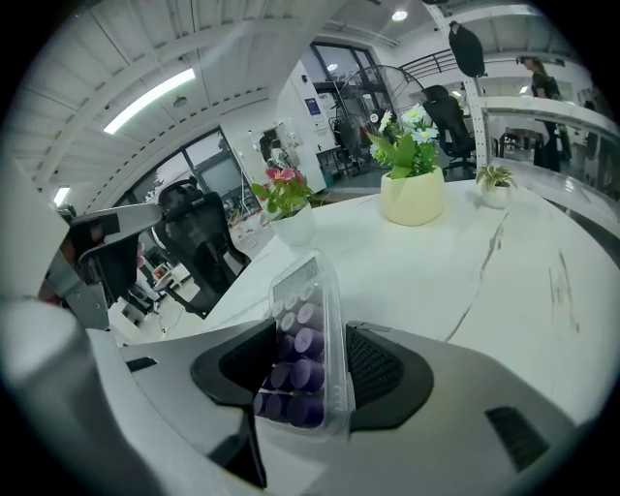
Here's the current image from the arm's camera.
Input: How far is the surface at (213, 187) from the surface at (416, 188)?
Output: roughly 3.650m
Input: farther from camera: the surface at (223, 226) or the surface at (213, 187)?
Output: the surface at (213, 187)
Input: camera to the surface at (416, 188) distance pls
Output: roughly 0.165m
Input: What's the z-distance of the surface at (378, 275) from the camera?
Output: roughly 0.169m
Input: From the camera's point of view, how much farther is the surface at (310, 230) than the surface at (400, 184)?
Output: roughly 0.117m
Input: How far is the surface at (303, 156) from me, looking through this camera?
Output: roughly 2.556m
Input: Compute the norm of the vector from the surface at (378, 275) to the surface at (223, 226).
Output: roughly 0.995m
